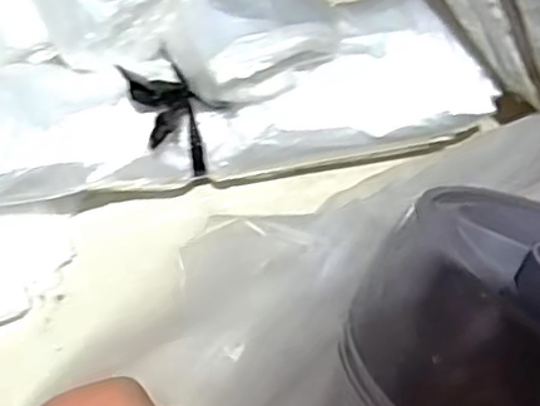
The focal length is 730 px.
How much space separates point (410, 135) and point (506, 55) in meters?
0.073

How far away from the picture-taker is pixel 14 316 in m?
0.454

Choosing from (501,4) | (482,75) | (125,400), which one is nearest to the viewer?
(125,400)

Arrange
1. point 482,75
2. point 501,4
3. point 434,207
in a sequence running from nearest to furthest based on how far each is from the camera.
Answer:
point 434,207 < point 501,4 < point 482,75

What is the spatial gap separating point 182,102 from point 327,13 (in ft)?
0.345

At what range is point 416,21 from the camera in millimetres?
476

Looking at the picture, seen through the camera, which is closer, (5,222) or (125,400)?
(125,400)

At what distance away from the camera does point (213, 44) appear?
1.415 ft

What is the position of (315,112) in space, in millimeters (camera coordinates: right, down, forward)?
(28, -56, 456)

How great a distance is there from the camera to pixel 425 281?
220 mm

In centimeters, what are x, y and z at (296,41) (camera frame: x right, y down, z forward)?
(1.5, -9.5, 43.7)

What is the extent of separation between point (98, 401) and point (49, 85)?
299 millimetres

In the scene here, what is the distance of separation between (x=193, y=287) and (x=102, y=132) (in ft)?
0.730

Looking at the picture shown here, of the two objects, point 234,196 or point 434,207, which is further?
point 234,196

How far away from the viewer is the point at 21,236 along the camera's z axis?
45.9 cm

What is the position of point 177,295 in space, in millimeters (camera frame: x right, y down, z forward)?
(-32, 31, 246)

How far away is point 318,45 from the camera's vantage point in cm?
44.1

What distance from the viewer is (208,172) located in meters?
0.464

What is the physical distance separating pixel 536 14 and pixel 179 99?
0.212m

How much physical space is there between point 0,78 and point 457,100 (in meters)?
0.286

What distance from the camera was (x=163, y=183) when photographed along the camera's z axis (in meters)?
0.460

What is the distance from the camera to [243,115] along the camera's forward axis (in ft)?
1.495

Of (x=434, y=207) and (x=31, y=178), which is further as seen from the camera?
(x=31, y=178)
